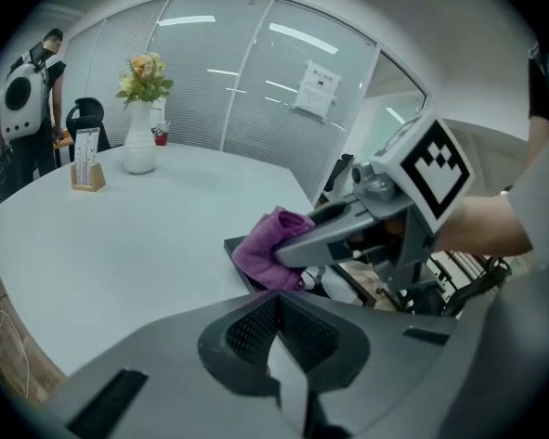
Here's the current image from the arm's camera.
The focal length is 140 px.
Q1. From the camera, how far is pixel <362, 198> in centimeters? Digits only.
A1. 12.3

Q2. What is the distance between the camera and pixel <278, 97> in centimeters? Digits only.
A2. 99.0

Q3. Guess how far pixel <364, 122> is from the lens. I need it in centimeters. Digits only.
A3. 191.2

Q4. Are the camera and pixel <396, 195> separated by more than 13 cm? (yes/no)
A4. No.

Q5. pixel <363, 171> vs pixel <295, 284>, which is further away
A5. pixel <295, 284>

